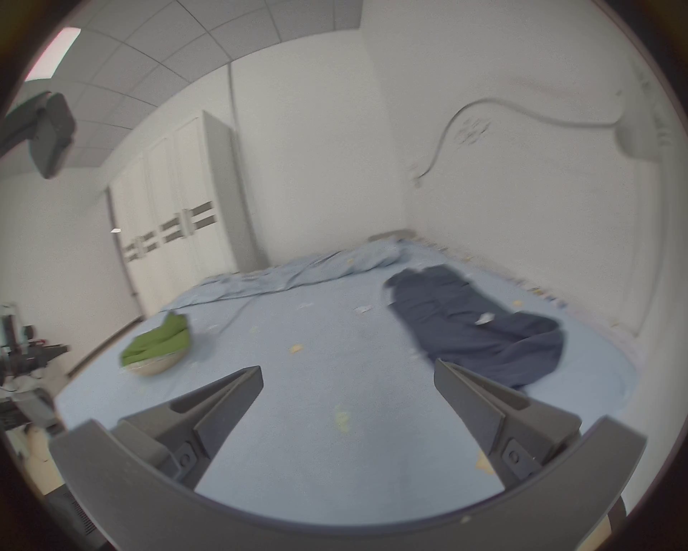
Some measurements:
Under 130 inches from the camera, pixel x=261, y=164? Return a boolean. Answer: True
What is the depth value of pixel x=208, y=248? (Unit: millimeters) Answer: 1394 millimeters
